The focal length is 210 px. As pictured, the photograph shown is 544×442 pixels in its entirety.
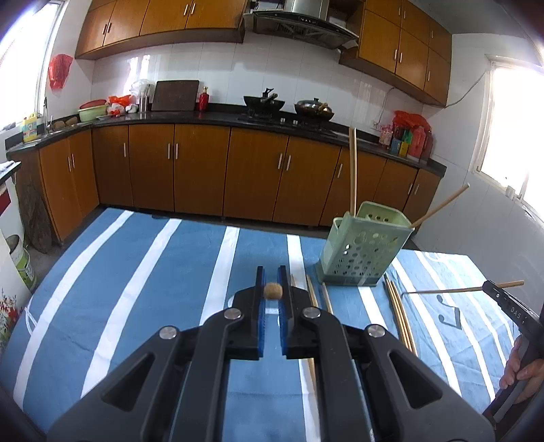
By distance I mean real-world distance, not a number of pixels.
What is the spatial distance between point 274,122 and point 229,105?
58.2 cm

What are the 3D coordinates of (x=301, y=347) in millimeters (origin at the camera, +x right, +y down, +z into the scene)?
(11, 44, 63)

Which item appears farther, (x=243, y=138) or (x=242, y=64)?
(x=242, y=64)

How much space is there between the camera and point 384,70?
1.227 m

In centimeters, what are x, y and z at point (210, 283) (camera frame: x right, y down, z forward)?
(-9.7, 9.8, 31.5)

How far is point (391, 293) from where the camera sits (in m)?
0.347

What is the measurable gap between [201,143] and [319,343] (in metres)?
1.414

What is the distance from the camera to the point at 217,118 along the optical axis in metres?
1.266

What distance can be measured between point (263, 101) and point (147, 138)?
2.810 ft

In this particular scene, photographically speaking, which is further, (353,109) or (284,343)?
(353,109)

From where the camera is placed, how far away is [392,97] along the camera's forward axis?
1634 millimetres

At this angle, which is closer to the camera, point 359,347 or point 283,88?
point 359,347

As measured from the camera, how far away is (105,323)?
0.644ft

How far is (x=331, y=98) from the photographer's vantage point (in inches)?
65.24

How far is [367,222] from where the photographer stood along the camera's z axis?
0.926 ft

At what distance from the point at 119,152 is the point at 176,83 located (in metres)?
0.802

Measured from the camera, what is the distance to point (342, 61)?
1408mm

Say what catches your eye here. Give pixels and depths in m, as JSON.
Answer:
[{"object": "green perforated utensil holder", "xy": [364, 250], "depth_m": 0.316}, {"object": "table", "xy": [119, 306], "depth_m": 0.228}, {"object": "wooden chopstick", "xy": [273, 291], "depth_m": 0.117}, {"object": "kitchen counter", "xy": [218, 117], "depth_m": 1.325}]
